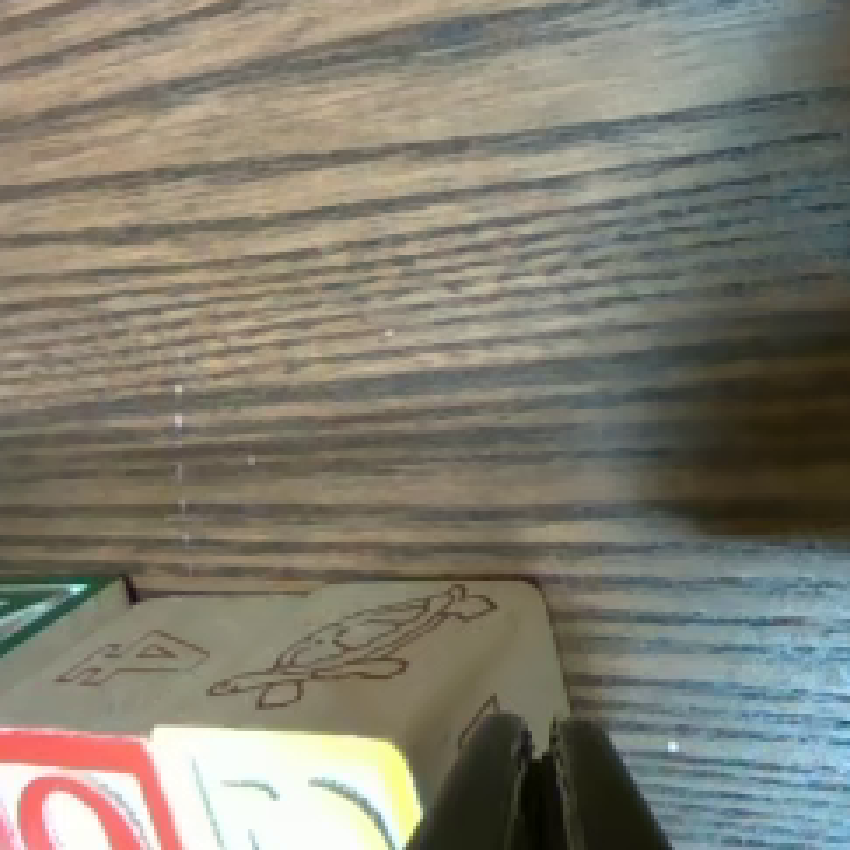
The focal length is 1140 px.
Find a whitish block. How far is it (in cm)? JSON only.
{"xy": [309, 753], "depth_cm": 10.2}
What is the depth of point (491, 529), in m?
0.124
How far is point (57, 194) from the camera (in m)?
0.136
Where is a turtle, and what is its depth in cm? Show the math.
Pixel: (355, 645)
Edges: (210, 688), (487, 614)
Span in the image = sqrt((487 - 210)**2 + (688 - 614)**2) = 287 px
Real span ~ 2.9 cm
Depth = focal length * real span / span in the image = 1140 * 2.9 / 287 = 11.5 cm
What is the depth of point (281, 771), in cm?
10.4
